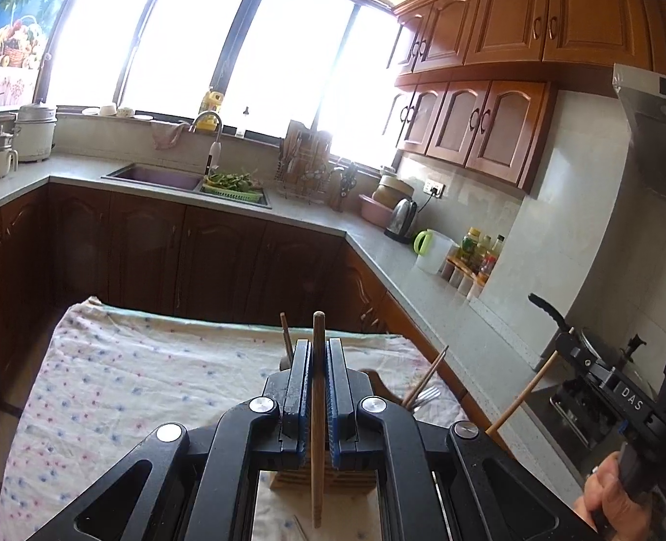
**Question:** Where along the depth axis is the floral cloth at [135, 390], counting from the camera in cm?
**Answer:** 35.3

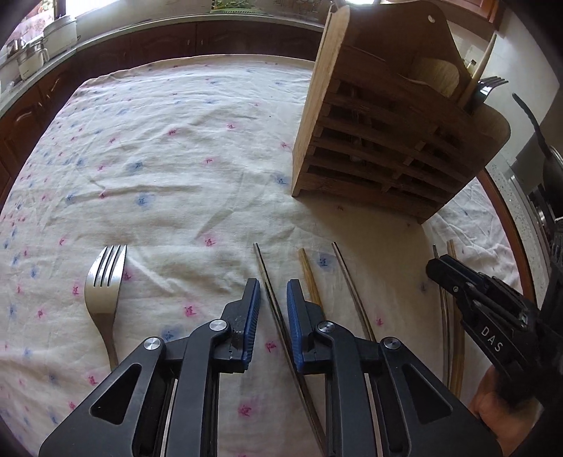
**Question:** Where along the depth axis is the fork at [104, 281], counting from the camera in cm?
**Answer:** 10.0

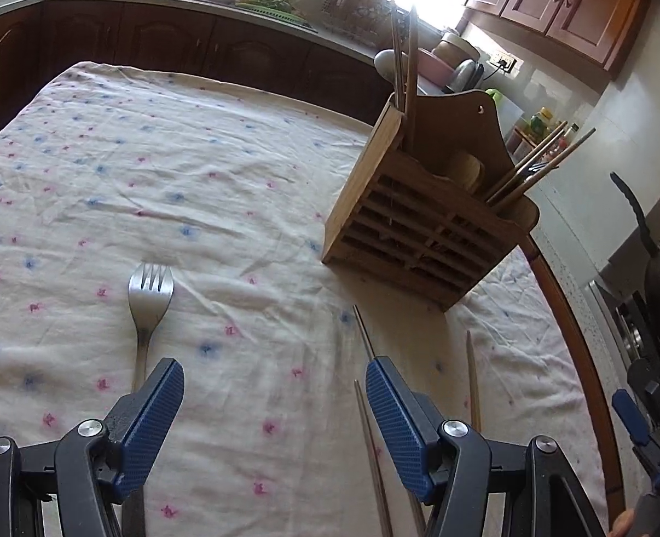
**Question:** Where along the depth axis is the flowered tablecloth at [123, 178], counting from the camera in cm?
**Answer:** 24.6

